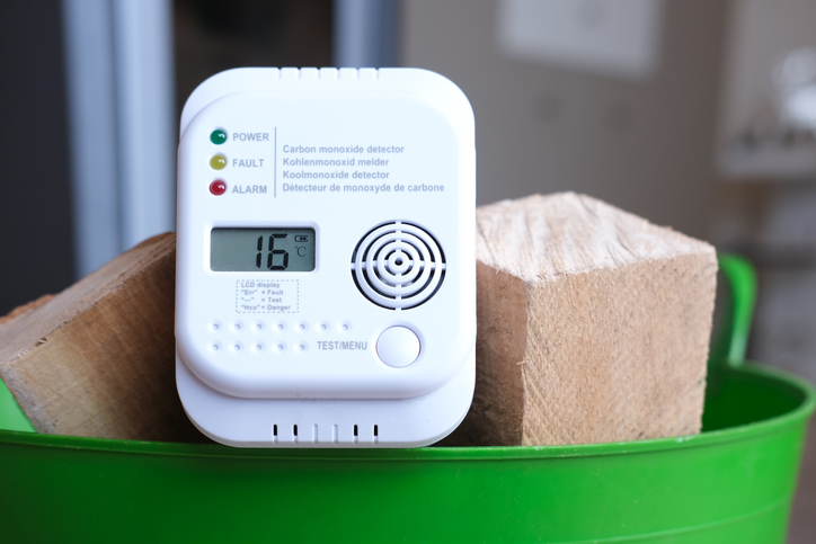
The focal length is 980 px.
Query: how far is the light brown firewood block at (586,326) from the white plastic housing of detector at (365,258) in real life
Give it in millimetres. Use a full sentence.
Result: The real-world distance between the white plastic housing of detector at (365,258) and the light brown firewood block at (586,326) is approximately 86 millimetres.
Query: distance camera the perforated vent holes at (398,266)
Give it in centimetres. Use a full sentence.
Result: Measured from the camera, the perforated vent holes at (398,266) is 30.6 centimetres away.
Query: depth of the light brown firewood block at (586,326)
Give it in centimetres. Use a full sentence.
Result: The estimated depth of the light brown firewood block at (586,326) from the camera is 34.4 centimetres.
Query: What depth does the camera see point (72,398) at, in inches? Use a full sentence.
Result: The range from the camera to point (72,398) is 13.1 inches.
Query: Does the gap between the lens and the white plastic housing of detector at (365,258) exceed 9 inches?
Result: yes
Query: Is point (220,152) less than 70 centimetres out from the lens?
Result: yes
